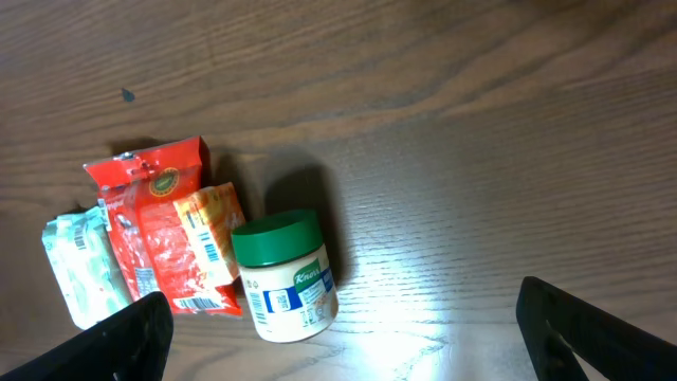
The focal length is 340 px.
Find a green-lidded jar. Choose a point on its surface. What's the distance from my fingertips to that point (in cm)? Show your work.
Where the fingertips would meet: pixel (334, 315), depth ≈ 9.5 cm
Green-lidded jar: pixel (282, 288), depth ≈ 23.3 cm
Forward = object depth − fingertip depth = 23.3 − 9.5 = 13.8 cm
Right of the fingertips ≈ -3.5 cm
Down from the fingertips ≈ 3.3 cm
Straight-line distance = √(forward² + right² + down²) = √(13.8² + (-3.5)² + 3.3²) = 14.6 cm
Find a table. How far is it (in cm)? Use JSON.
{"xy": [477, 126], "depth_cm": 23.9}
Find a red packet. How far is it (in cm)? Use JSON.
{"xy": [159, 224], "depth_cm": 28.4}
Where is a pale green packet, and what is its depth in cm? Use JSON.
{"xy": [78, 264], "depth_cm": 34.0}
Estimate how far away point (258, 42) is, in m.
0.27
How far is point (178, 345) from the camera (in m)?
0.36
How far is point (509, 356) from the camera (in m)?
0.27
